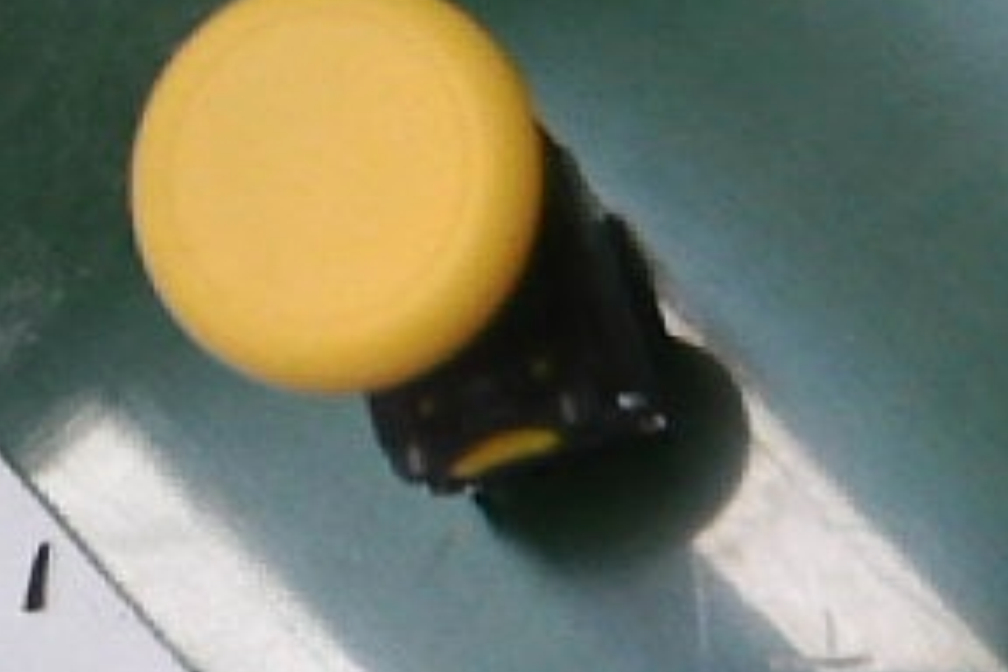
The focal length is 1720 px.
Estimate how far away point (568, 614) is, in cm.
22.2
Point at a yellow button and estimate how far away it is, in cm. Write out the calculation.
Position in the image: (337, 166)
Opposite edges: (134, 182), (540, 182)
Size in the image = 540 - 134 = 406 px
Physical size ≈ 3.4 cm
Distance = focal length · physical size / size in the image = 1720 · 3.4 / 406 = 14.4 cm
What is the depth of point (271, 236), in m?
0.14
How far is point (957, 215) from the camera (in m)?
0.22
